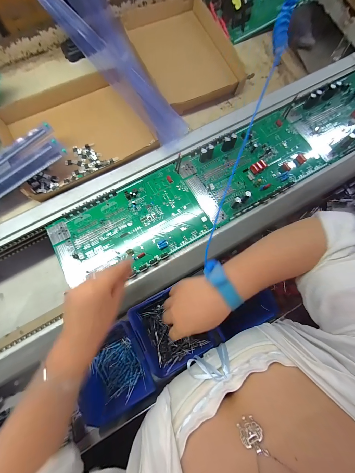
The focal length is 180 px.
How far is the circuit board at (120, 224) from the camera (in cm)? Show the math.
Edges: (59, 262), (196, 198)
Actual span ≈ 32.0 cm
Span in the image = sqrt((196 - 59)^2 + (262 - 198)^2) = 151 px
Depth = focal length * actual span / span in the image = 180 * 32.0 / 151 = 38.1 cm
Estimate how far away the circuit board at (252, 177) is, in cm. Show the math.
Edges: (194, 197), (304, 138)
Actual span ≈ 28.1 cm
Span in the image = sqrt((304 - 194)^2 + (197 - 138)^2) = 125 px
Depth = focal length * actual span / span in the image = 180 * 28.1 / 125 = 40.5 cm
